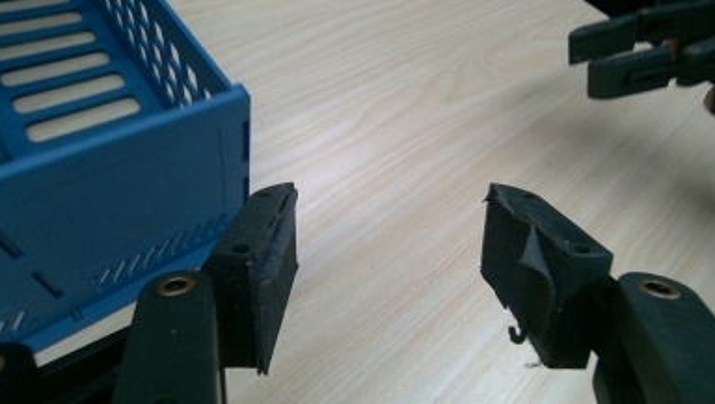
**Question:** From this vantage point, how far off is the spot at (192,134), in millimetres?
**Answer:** 143

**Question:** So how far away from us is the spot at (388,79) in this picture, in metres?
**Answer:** 0.314

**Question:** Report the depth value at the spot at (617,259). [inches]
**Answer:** 10.2

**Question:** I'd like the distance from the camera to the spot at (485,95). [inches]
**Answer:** 12.9

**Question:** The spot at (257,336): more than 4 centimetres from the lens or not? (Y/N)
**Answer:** Y

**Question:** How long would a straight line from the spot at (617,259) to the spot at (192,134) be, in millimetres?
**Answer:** 260

